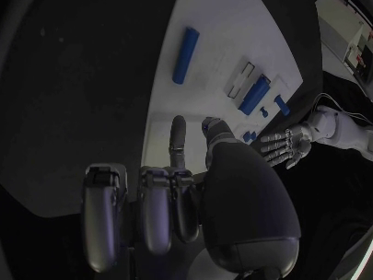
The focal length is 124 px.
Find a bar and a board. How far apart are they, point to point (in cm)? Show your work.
Bar: at (185, 56), depth ≈ 11.8 cm
Board: at (219, 17), depth ≈ 10.6 cm
Gap in the image plane ≈ 5.6 cm
Depth gap = 11.8 - 10.6 = 1.2 cm
Distance = √(gap in the image plane² + depth gap²) = √(5.6² + 1.2²) = 5.7 cm
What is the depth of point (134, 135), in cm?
19.7
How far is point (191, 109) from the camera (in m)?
0.198
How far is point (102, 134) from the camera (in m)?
0.164
